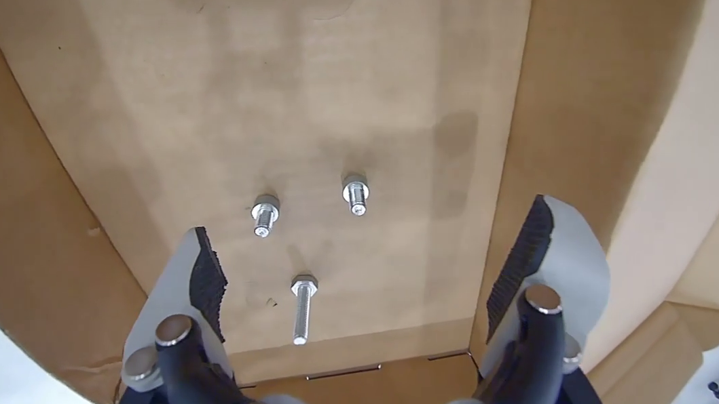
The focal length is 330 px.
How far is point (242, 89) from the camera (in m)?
0.129
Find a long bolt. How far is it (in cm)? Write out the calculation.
Pixel: (302, 308)
Opposite edges: (304, 274), (304, 344)
Span in pixels = 344 - 274 = 70 px
Physical span ≈ 3.8 cm
Depth = focal length * physical span / span in pixels = 330 * 3.8 / 70 = 17.9 cm
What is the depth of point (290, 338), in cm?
22.0
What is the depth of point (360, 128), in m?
0.144
